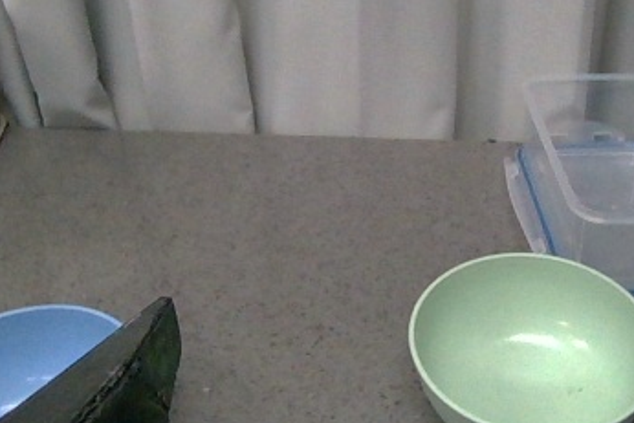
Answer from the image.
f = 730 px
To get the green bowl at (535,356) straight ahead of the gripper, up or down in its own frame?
down

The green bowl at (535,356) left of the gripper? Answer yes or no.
No.

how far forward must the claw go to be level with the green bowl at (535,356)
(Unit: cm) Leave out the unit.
24.2

